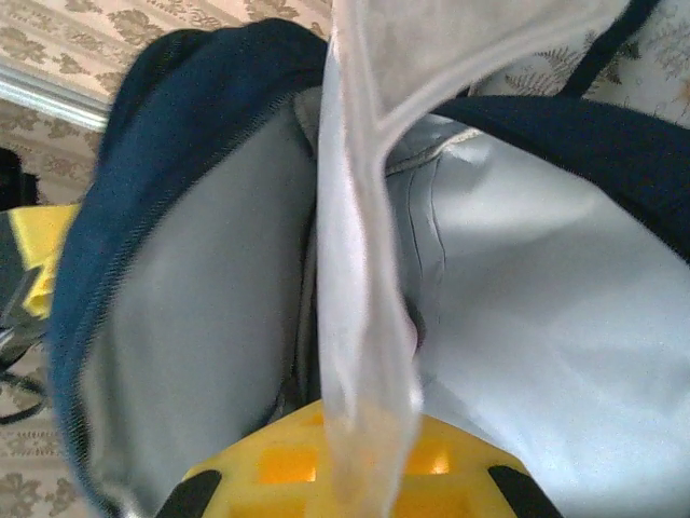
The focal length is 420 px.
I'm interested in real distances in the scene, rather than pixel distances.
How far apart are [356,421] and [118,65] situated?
74.7 centimetres

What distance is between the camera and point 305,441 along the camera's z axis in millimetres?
72

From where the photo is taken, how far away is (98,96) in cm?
71.4

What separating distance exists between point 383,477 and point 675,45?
354mm

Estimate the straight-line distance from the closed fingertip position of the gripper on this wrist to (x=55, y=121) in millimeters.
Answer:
828

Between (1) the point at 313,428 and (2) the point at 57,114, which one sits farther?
(2) the point at 57,114

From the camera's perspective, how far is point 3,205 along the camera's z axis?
261 millimetres

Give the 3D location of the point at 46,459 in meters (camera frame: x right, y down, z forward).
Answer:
(-0.431, 0.286, 0.595)

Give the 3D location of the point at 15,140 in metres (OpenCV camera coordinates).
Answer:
(-0.530, -0.187, 0.663)

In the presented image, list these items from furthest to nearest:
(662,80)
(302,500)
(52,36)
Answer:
(52,36) > (662,80) > (302,500)

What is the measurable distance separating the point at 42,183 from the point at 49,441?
1.298 ft

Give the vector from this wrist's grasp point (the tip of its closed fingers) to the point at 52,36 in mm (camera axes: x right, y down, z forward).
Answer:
(-426, -355, 505)

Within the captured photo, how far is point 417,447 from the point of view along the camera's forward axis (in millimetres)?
71

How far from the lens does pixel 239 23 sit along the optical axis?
1.839 ft

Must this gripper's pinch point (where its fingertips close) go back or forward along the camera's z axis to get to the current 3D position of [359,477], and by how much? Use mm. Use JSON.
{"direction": "back", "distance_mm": 33}

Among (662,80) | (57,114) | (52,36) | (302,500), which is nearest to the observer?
(302,500)

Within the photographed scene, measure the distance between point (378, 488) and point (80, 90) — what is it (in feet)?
2.784

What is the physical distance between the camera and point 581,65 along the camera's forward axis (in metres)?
0.335

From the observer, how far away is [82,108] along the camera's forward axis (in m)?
0.702

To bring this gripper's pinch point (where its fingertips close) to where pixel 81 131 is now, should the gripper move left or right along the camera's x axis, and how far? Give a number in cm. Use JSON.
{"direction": "left", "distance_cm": 46.4}

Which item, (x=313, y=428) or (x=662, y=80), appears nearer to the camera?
(x=313, y=428)

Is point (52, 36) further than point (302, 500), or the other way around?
point (52, 36)

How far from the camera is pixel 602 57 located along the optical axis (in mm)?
322

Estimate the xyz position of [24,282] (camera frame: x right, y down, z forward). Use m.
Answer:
(-0.157, 0.011, 0.202)

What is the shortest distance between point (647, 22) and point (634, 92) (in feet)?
0.175

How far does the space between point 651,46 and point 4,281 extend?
42.5cm

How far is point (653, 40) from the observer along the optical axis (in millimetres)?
294
